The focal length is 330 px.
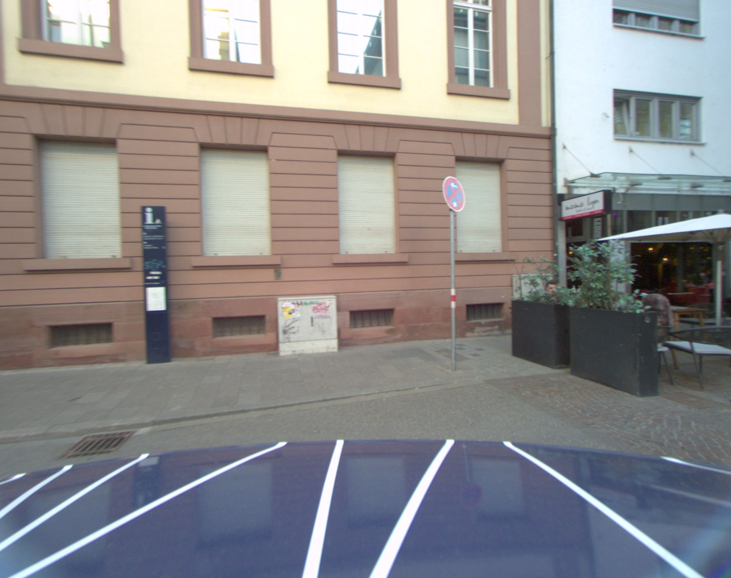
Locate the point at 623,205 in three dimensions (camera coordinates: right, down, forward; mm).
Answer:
(6439, -2105, 8647)

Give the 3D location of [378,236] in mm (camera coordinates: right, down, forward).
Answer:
(249, -1147, 7077)

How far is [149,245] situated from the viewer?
5368 millimetres

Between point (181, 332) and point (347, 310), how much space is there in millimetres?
3177

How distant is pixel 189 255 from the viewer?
19.2 ft

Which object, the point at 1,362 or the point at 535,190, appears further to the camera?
the point at 535,190

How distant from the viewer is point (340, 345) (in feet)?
22.0

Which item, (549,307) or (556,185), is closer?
(549,307)

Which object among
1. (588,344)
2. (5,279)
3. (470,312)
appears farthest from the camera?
(470,312)

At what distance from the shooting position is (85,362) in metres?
5.40

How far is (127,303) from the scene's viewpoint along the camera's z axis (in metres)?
5.60

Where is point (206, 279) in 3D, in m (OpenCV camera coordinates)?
(-3.02, -0.18, 5.94)

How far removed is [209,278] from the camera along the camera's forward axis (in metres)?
5.97

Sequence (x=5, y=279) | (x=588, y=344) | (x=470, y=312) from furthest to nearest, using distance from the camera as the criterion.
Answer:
(x=470, y=312) → (x=5, y=279) → (x=588, y=344)

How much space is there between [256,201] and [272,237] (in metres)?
0.87

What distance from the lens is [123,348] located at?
5462 millimetres

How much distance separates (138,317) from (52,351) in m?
1.63

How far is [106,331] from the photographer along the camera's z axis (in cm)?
548

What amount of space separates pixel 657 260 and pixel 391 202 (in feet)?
33.0

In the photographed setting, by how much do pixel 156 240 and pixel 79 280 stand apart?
1.56 m

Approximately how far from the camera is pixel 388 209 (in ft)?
23.4

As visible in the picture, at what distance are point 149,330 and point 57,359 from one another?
1.63 meters
